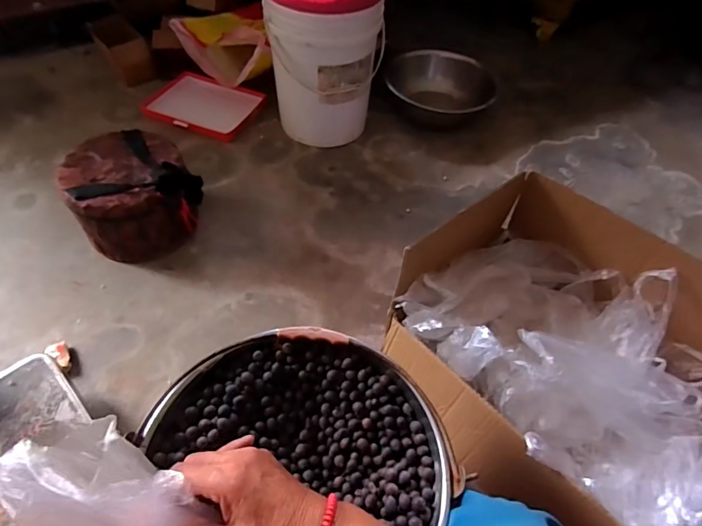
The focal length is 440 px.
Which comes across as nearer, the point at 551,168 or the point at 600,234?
the point at 600,234

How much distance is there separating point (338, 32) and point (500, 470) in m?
0.964

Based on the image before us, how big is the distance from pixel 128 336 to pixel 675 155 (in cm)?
164.7

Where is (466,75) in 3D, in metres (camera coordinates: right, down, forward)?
(0.359, -0.581, 1.368)

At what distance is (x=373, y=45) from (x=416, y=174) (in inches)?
13.82

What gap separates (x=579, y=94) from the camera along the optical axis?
179.4cm

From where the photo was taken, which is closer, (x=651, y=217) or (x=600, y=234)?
(x=600, y=234)

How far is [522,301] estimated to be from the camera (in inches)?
30.08

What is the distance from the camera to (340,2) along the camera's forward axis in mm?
949

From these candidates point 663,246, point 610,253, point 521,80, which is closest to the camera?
point 663,246

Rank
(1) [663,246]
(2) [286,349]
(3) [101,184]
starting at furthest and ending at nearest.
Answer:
1. (3) [101,184]
2. (1) [663,246]
3. (2) [286,349]

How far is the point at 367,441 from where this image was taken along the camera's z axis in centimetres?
54.0

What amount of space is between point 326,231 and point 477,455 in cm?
61.3

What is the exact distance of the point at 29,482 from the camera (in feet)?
0.822

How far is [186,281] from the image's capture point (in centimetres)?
98.4

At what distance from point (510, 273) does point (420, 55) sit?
910 mm

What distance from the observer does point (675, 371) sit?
2.350 ft

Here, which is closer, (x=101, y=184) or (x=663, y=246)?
(x=663, y=246)

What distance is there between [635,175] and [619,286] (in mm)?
826

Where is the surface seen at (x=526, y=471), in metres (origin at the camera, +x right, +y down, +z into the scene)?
(0.244, 0.290, 0.615)

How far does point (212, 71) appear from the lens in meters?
1.390

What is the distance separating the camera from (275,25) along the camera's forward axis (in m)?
1.061

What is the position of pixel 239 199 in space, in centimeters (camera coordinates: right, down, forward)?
(-28.6, -16.3, 113.2)
